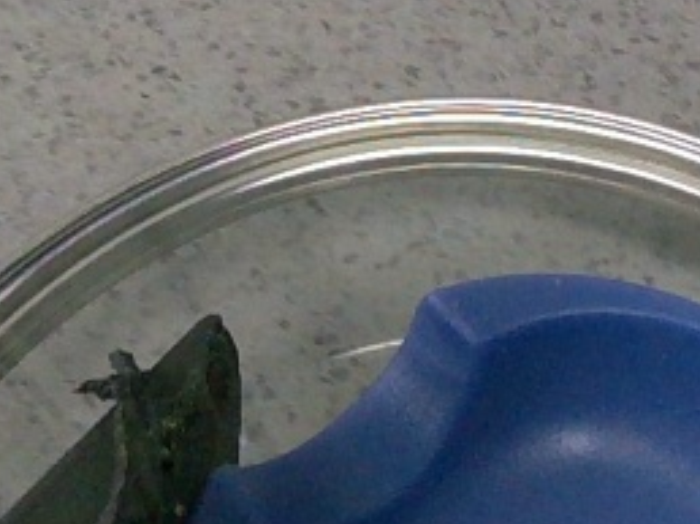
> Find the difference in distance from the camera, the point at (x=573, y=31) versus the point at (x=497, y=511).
~0.12 m
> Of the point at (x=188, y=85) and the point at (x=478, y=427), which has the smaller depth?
the point at (x=478, y=427)
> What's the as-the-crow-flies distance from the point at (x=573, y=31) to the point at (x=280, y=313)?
~0.08 m
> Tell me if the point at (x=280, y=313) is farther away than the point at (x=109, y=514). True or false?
true
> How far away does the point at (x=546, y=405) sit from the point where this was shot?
~0.09 m
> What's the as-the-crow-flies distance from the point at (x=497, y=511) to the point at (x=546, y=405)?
~0.01 m
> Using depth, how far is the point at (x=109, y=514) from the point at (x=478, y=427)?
~0.03 m
